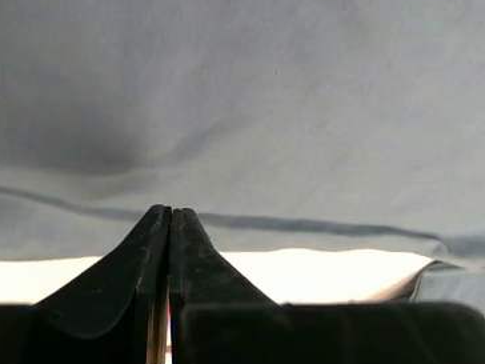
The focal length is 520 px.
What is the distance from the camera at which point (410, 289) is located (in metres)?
0.326

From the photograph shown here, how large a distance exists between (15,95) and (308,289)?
0.194 m

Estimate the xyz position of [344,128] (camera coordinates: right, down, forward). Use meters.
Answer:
(0.035, -0.019, 0.183)

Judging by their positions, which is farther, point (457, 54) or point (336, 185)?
point (336, 185)

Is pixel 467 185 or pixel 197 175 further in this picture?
pixel 467 185

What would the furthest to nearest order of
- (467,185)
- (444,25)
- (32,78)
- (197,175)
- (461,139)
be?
(467,185), (461,139), (197,175), (444,25), (32,78)

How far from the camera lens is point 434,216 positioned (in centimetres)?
25.6

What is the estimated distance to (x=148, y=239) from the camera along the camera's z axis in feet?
0.360

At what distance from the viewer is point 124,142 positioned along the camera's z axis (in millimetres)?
155

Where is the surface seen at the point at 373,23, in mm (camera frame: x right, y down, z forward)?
(36, -44, 148)

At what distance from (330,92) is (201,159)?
1.83 inches

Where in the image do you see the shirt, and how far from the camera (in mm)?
[188,3], 125 mm

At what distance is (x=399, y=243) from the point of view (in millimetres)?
267

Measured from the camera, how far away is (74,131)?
0.145 metres

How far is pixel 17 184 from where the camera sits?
154 mm

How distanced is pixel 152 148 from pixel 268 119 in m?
0.038

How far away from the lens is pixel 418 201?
240 mm

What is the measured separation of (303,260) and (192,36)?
14.7cm
